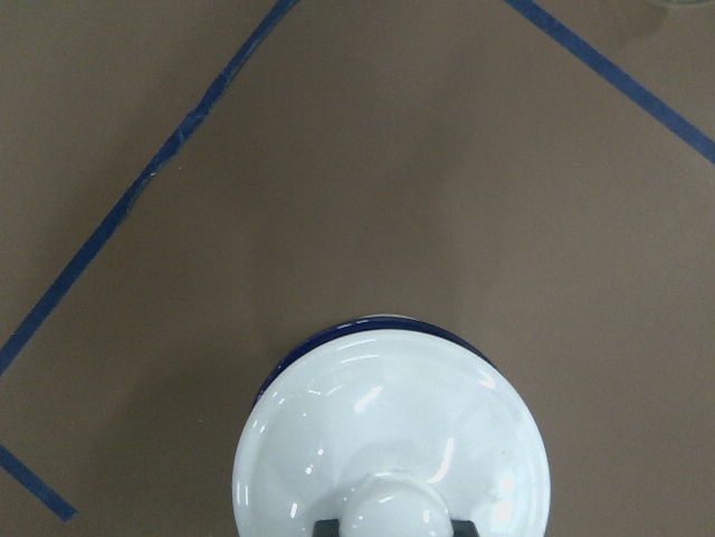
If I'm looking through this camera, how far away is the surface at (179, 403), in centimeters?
Roughly 30 centimeters.
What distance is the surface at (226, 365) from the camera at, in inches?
Roughly 12 inches.
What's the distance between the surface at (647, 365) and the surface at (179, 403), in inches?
Roughly 10 inches.
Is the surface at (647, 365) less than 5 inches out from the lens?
No.
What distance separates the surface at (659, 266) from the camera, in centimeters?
Roughly 29 centimeters.
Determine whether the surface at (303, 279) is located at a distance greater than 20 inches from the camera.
No.
